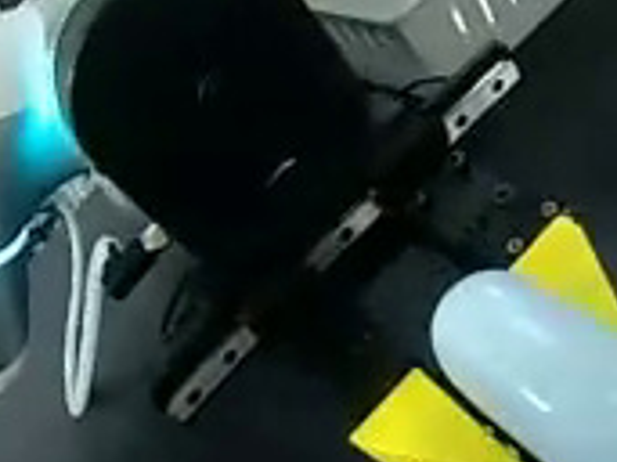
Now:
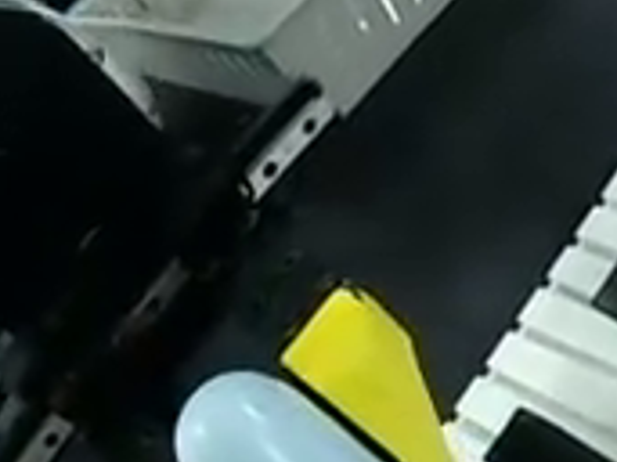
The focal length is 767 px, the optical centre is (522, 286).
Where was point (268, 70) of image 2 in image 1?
[400, 46]
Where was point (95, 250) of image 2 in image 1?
[287, 181]
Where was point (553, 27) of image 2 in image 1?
out of view
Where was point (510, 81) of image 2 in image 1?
out of view
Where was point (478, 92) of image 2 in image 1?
[597, 82]
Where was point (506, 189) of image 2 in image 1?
out of view
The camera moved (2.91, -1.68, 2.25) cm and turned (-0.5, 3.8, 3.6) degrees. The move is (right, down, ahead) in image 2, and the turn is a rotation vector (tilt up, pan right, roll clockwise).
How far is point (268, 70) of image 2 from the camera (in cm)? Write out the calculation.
Same point in image 1: (400, 46)
Lens distortion: too large to triangulate
Depth ≈ 37.4 cm
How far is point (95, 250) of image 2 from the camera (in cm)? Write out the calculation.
Same point in image 1: (287, 181)
Lens distortion: too large to triangulate
Depth ≈ 17.0 cm
